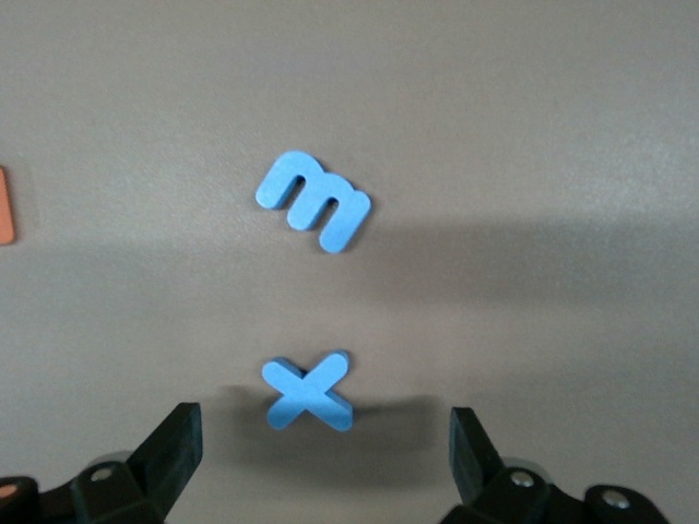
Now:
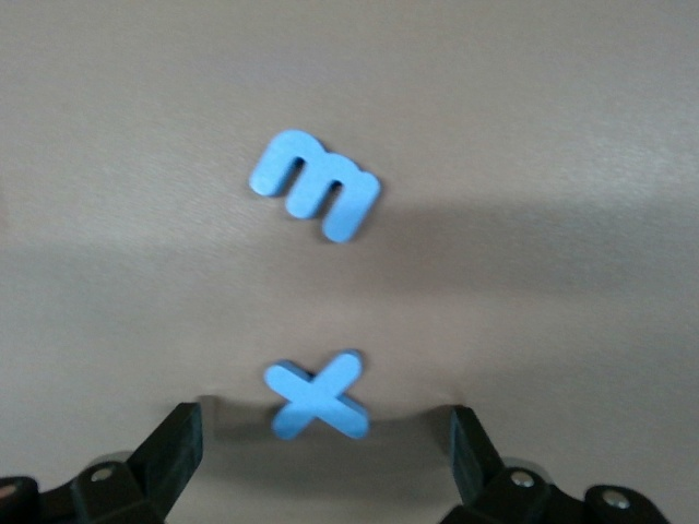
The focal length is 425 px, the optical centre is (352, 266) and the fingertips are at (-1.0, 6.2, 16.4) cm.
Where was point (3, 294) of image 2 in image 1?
[30, 286]
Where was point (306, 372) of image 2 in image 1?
[299, 369]
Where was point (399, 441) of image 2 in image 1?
[381, 434]
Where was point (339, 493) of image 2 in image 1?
[324, 480]
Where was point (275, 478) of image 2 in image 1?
[267, 464]
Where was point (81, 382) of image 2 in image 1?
[95, 370]
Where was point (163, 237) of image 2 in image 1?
[175, 241]
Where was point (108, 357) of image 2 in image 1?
[121, 348]
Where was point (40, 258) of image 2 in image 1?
[65, 255]
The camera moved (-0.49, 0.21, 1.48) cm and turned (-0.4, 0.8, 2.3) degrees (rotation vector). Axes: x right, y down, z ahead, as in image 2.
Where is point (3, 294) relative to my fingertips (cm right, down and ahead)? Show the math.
Same point in image 1: (30, 286)
Lens distortion: small
With the camera's turn undone = (30, 286) rotated by (0.4, -0.8, -2.3) degrees = (22, 296)
Shift in x = 22 - 3 = 19 px
Pixels from centre = 22 - 352 = -330 px
Depth = (focal length * move right - pixels from centre * move ahead) / shift = (425 * (-0.49) - (-330) * 1.48) / 19 = (-208.25 - (-488.4)) / 19 = 280.15 / 19 = 14.7 cm
Right of the camera = (x - centre x) * depth / focal length = (3 - 352) * 14.7 / 425 = -12.1 cm
Down from the camera = (y - centre y) * depth / focal length = (294 - 266) * 14.7 / 425 = 1.0 cm
From the fingertips = (right, down, depth) - fingertips = (-12.1, 1.0, 14.7) - (-1.0, 6.2, 16.4) = (-11.1, -5.2, -1.7) cm
Would closing now pinch that exact spot? no
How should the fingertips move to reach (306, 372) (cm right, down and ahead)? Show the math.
Same point in image 1: (299, 369)
Lens distortion: small
With the camera's turn undone = (299, 369) rotated by (0.4, -0.8, -2.3) degrees = (297, 368)
Shift in x = 297 - 306 = -9 px, too small to triangulate
Depth by eye: about 14.7 cm
Right of the camera = (x - centre x) * depth / focal length = (306 - 352) * 14.7 / 425 = -1.6 cm
Down from the camera = (y - centre y) * depth / focal length = (372 - 266) * 14.7 / 425 = 3.7 cm
From the fingertips = (right, down, depth) - fingertips = (-1.6, 3.7, 14.7) - (-1.0, 6.2, 16.4) = (-0.6, -2.5, -1.7) cm
Would closing now pinch that exact spot? no
